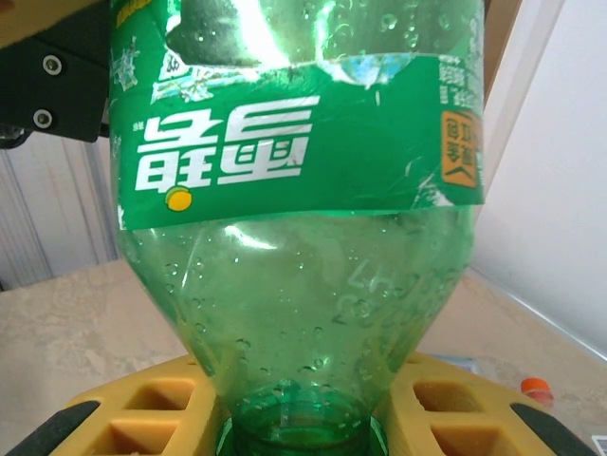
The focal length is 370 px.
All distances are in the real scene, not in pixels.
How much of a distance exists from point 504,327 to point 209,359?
624 millimetres

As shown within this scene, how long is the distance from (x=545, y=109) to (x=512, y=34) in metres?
0.137

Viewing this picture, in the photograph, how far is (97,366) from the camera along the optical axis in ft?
1.525

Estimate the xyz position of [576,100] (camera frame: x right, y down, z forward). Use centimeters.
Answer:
(41.7, -19.0, 56.2)

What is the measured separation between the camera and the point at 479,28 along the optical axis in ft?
0.198

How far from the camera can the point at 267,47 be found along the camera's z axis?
0.051 metres

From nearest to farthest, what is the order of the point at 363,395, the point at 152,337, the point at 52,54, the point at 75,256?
the point at 363,395 → the point at 52,54 → the point at 152,337 → the point at 75,256

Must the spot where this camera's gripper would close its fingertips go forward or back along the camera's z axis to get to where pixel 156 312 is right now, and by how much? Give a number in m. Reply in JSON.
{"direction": "forward", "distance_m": 0.452}

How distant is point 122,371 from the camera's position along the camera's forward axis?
0.461 meters

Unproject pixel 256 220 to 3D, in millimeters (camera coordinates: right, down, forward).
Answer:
(-6, -1, 53)

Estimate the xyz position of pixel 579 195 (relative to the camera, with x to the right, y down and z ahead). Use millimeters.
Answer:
(443, -49, 590)

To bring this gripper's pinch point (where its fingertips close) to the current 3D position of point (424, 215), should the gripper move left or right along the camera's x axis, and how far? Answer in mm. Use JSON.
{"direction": "right", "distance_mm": 18}

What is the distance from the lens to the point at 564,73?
0.567 m

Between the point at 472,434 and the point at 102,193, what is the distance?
688mm

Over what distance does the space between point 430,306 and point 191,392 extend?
0.047 meters

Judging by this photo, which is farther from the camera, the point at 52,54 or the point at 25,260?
the point at 25,260

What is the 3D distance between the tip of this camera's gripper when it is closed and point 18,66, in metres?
0.106

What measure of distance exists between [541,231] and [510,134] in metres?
0.179

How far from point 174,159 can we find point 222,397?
41 millimetres

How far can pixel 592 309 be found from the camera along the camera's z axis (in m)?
0.611

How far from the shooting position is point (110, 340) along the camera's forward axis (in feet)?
1.636

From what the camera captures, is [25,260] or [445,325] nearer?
[445,325]

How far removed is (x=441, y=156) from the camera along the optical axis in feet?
0.183

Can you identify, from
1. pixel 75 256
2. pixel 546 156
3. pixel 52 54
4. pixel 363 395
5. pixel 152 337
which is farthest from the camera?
pixel 75 256

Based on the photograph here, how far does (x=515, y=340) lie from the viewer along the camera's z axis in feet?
1.807

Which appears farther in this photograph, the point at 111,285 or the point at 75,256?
the point at 75,256

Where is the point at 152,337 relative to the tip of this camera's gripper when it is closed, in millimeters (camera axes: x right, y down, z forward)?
(-204, 118, 413)
